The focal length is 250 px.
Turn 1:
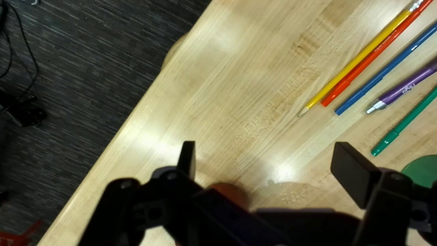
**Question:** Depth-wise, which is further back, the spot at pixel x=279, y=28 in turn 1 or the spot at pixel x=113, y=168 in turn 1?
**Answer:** spot at pixel x=113, y=168 in turn 1

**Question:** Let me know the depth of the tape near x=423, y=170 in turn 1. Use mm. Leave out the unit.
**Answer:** 340

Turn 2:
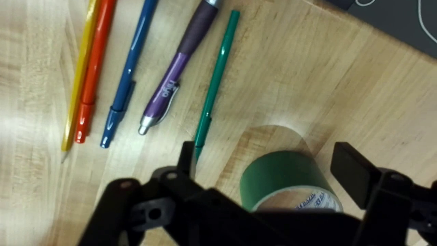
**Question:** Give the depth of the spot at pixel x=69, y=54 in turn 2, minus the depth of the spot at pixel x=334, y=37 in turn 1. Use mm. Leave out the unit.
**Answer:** -102

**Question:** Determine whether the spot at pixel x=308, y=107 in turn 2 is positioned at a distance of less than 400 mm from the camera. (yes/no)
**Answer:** yes

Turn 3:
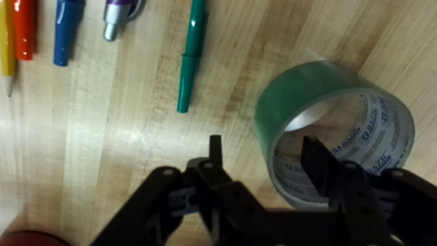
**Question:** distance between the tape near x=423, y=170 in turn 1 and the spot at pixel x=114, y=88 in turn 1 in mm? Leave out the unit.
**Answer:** 1402

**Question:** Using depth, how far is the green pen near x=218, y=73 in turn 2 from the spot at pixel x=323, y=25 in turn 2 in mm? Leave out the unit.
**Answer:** 87

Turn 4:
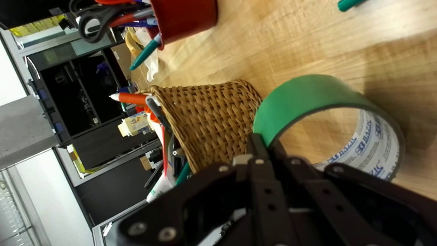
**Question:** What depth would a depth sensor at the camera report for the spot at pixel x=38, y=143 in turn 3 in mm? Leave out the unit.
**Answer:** 192

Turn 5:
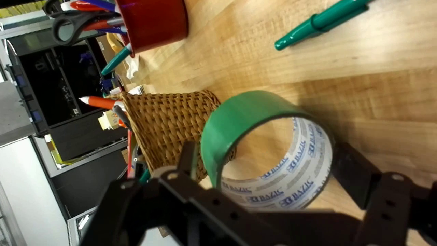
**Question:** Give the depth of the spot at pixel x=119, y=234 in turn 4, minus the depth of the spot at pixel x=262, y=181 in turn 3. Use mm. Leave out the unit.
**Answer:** -138

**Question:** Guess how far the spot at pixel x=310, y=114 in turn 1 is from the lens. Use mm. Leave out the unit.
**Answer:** 329

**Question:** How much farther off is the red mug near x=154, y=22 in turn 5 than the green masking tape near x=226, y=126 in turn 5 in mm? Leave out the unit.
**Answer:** 155

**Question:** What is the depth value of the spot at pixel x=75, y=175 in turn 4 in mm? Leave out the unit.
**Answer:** 4245

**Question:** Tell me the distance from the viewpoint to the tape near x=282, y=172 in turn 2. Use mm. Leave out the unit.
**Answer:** 215

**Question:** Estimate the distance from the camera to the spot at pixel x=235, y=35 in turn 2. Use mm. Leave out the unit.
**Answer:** 189

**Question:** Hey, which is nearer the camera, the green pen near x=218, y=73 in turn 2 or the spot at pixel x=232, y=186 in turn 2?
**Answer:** green pen near x=218, y=73 in turn 2

